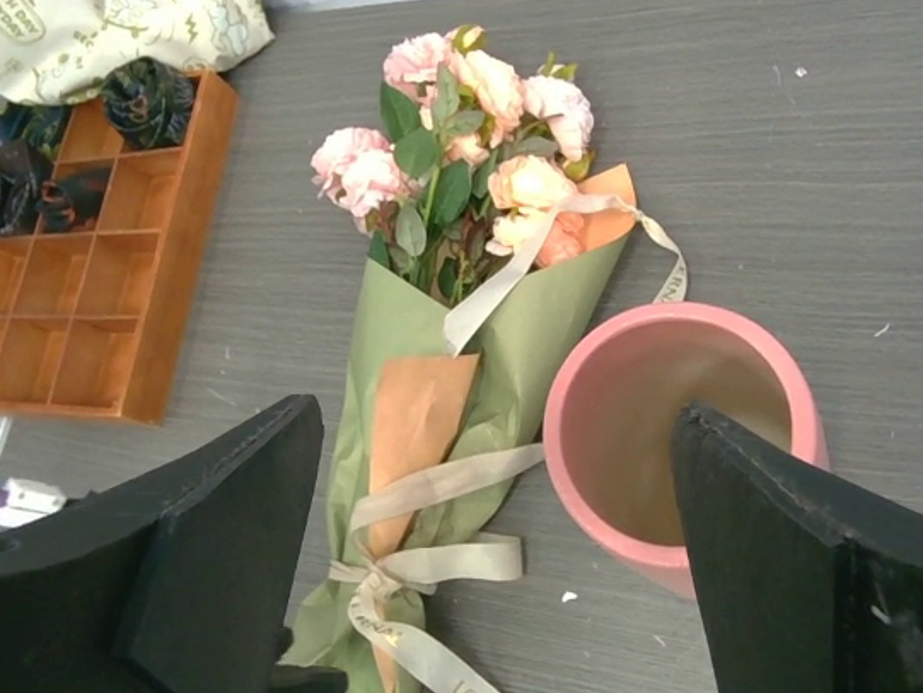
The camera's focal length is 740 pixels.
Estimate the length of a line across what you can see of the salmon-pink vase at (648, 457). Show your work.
Physical size ≈ 8.6 cm
Opposite edges: (579, 525), (773, 338)
Size in the image = √((773 - 579)² + (525 - 338)²) = 269 px
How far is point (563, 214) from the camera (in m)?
0.531
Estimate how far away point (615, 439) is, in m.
0.279
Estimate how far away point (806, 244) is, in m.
0.516
